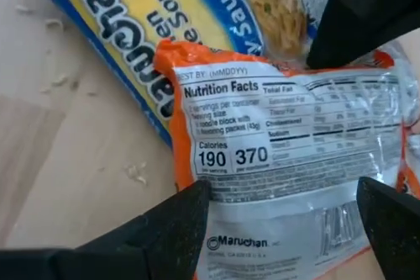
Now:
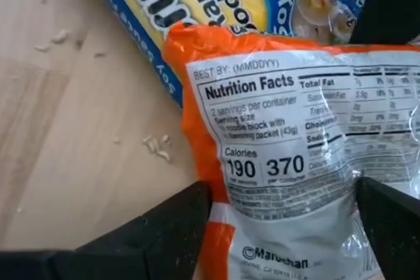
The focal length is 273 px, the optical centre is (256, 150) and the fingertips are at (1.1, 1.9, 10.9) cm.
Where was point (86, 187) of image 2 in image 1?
[72, 207]
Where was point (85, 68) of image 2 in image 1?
[79, 105]
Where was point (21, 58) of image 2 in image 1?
[26, 99]
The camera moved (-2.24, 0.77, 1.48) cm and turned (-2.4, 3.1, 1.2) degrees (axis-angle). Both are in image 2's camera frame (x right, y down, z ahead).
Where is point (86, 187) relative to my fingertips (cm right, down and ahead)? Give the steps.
Same point in image 1: (72, 207)
Lens distortion: small
With the camera's turn undone = (72, 207) rotated by (2.4, -3.1, -1.2) degrees = (53, 201)
Parallax in x = 53 - 86 = -33 px
Pixels from centre = 53 - 256 = -203 px
Depth = (focal length · move right - pixels from centre · move ahead) / parallax = (273 · (-2.24) - (-203) · 1.48) / (-33) = (-611.52 - (-300.44)) / (-33) = -311.08 / (-33) = 9.4 cm
Right of the camera = (x - centre x) · depth / focal length = (86 - 256) · 9.4 / 273 = -5.9 cm
Down from the camera = (y - centre y) · depth / focal length = (187 - 150) · 9.4 / 273 = 1.3 cm
Offset = (right, down, depth) - fingertips = (-5.9, 1.3, 9.4) - (1.1, 1.9, 10.9) = (-7.0, -0.6, -1.5) cm
Between the fingers? no
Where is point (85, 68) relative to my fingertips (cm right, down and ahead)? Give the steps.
Same point in image 1: (79, 105)
Lens distortion: small
With the camera's turn undone = (79, 105) rotated by (2.4, -3.1, -1.2) degrees = (55, 95)
Parallax in x = 55 - 85 = -30 px
Pixels from centre = 55 - 256 = -201 px
Depth = (focal length · move right - pixels from centre · move ahead) / parallax = (273 · (-2.24) - (-201) · 1.48) / (-30) = (-611.52 - (-297.48)) / (-30) = -314.04 / (-30) = 10.5 cm
Right of the camera = (x - centre x) · depth / focal length = (85 - 256) · 10.5 / 273 = -6.6 cm
Down from the camera = (y - centre y) · depth / focal length = (68 - 150) · 10.5 / 273 = -3.2 cm
Offset = (right, down, depth) - fingertips = (-6.6, -3.2, 10.5) - (1.1, 1.9, 10.9) = (-7.7, -5.1, -0.4) cm
Between the fingers? no
